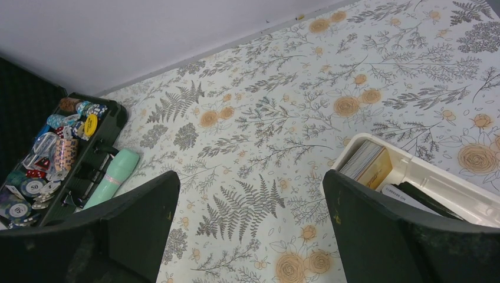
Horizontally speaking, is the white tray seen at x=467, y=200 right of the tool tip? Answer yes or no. Yes.
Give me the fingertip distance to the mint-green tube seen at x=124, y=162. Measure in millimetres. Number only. 438
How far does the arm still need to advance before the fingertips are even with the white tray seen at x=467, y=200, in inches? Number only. 2.0
